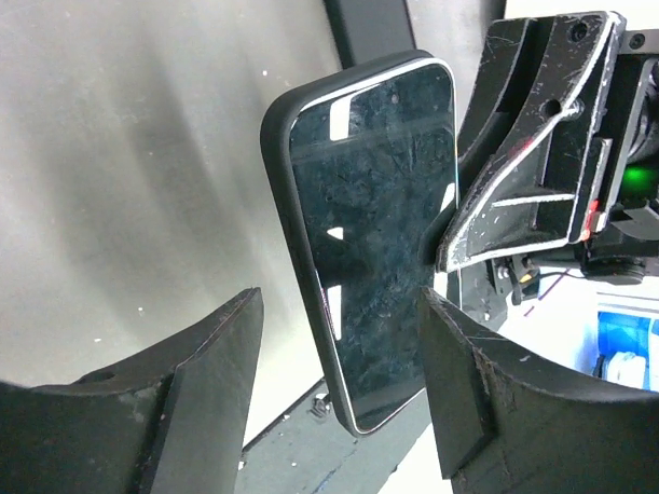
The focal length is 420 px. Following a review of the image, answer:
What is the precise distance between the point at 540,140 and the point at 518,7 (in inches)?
13.94

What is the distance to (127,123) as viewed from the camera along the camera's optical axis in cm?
18.5

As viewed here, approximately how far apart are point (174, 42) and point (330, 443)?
257 millimetres

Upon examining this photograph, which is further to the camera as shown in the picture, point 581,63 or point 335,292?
point 581,63

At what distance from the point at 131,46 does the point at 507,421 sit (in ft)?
0.66

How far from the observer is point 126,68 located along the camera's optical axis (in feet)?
0.60

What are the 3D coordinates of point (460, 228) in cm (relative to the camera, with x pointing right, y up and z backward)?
(5.2, 0.8, -16.7)

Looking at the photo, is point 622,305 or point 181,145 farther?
point 622,305

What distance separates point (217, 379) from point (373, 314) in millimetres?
74

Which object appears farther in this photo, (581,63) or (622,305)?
(622,305)

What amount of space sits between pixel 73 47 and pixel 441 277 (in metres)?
0.18

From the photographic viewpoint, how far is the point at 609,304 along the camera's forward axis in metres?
0.77

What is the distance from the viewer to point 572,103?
6.80 inches

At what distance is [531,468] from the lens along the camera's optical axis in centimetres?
6.3

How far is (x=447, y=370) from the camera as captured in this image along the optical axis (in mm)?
106

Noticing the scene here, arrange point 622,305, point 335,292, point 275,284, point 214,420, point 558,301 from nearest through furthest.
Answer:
point 214,420
point 335,292
point 275,284
point 558,301
point 622,305

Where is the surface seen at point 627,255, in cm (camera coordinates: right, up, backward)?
(28.1, -0.8, -39.0)

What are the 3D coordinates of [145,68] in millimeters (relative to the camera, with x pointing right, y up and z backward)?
(-83, 81, -189)

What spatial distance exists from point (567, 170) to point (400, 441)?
250 mm

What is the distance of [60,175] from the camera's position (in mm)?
169

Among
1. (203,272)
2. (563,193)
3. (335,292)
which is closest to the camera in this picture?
(335,292)

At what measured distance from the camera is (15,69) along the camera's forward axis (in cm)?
15.7

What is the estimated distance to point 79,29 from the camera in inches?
6.70
